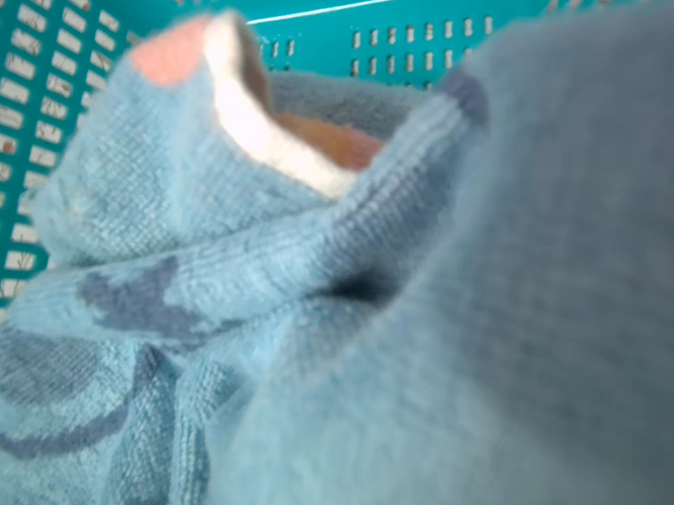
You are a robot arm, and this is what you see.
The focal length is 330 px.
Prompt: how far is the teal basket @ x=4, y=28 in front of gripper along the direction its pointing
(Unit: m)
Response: Roughly 0.093 metres

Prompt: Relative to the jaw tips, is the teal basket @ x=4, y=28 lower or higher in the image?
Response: Higher

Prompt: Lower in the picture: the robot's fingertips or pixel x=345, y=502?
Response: Pixel x=345, y=502

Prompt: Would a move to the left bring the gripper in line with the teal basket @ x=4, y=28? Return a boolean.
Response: True

